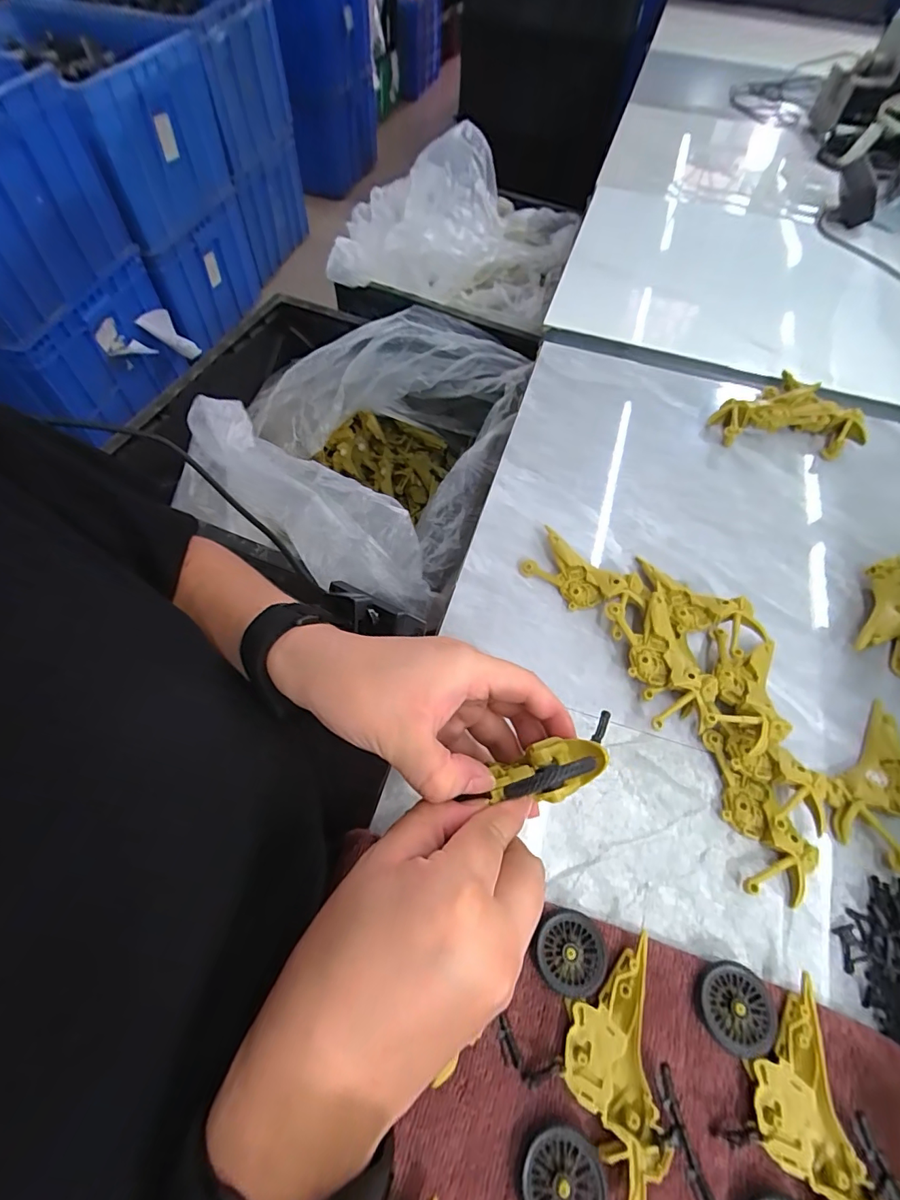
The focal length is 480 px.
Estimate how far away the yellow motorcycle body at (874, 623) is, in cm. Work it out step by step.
Edge pixels: (898, 555), (898, 677)
Actual span ≈ 9.3 cm
Apparent span = 677 - 555 = 122 px
Distance from the camera = focal length * actual span / apparent span = 480 * 9.3 / 122 = 36.6 cm
